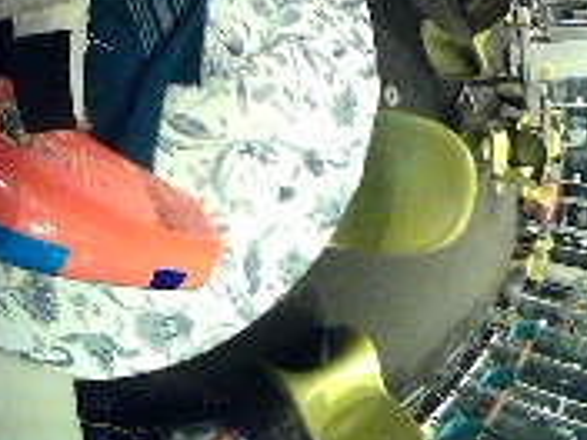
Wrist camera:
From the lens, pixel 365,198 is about 0.78 metres away.
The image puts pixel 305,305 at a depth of 1.49 metres.
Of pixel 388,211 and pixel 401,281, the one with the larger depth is pixel 401,281.
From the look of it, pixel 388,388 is 2.22 metres from the camera.
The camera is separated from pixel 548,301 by 3.56 metres.
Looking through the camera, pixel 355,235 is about 0.82 metres away.
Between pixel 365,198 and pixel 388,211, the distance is 0.09 metres.
